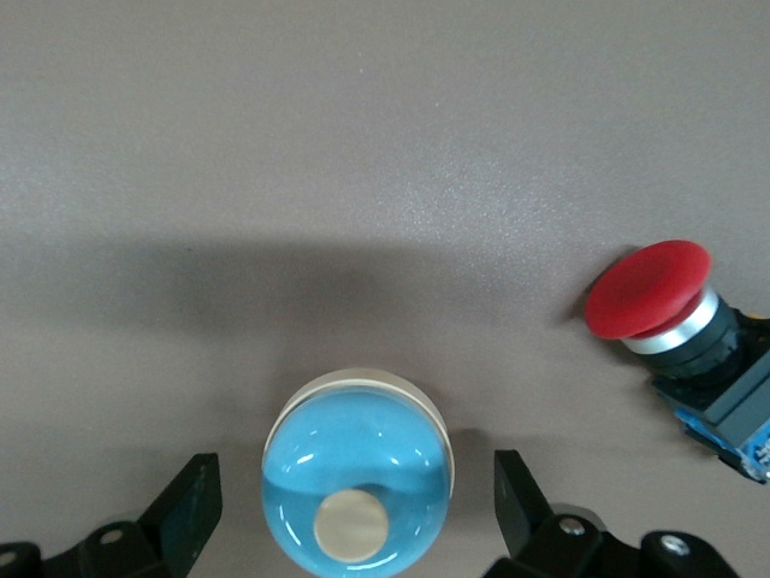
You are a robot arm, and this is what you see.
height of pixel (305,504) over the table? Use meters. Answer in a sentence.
It's 0.035m up.

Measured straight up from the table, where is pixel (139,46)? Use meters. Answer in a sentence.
It's 0.000m up.

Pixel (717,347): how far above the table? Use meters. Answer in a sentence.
It's 0.031m up.

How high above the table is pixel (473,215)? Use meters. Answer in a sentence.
It's 0.000m up.

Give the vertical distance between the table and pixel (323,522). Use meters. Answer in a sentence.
Its height is 0.040m.

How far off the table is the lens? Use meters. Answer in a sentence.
The camera is at 0.155m.

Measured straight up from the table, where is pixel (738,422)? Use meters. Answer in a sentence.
It's 0.029m up.

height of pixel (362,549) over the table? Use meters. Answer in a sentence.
It's 0.040m up.

